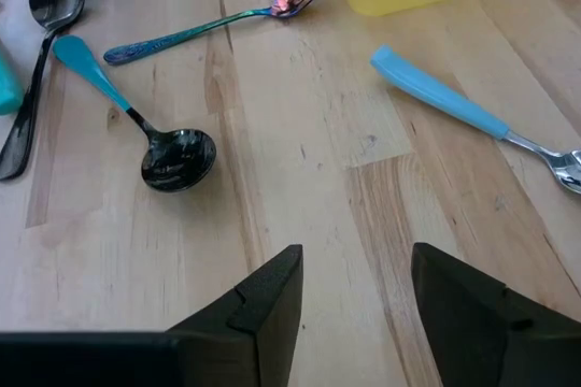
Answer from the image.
Prompt: If the photo is rotated 90 degrees clockwise, which ends up farther left: the blue-handled spoon at x=181, y=154 or the iridescent spoon at x=116, y=58? Answer in JSON.
Response: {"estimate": "the blue-handled spoon"}

Prompt: Is the statement 'the iridescent spoon at x=116, y=58 is to the left of the gripper, as the camera sees it' true or false? Answer in JSON.
Response: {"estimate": "true"}

